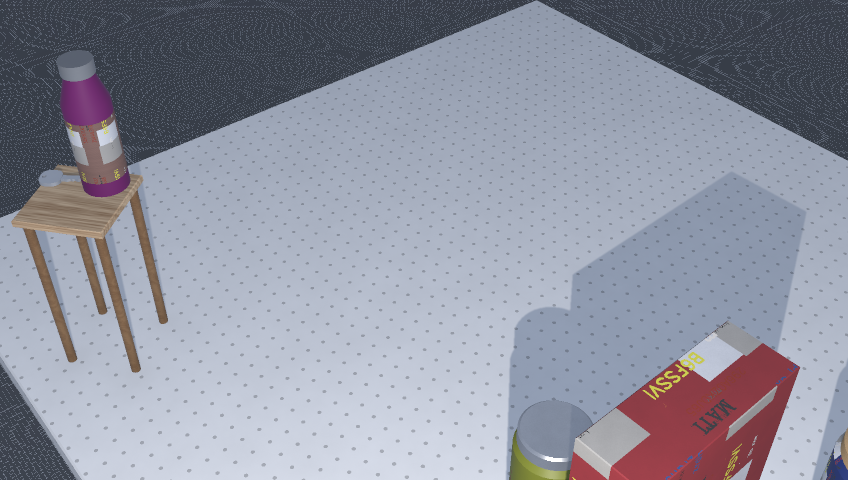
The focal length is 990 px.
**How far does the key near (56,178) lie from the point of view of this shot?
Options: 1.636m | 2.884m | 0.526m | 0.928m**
0.928m

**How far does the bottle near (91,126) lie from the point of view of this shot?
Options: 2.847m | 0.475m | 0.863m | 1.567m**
0.863m

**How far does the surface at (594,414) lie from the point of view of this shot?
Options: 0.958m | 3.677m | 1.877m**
0.958m

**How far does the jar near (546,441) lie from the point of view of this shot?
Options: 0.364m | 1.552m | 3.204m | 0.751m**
0.751m

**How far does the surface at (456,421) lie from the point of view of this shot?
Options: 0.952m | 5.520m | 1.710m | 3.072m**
0.952m

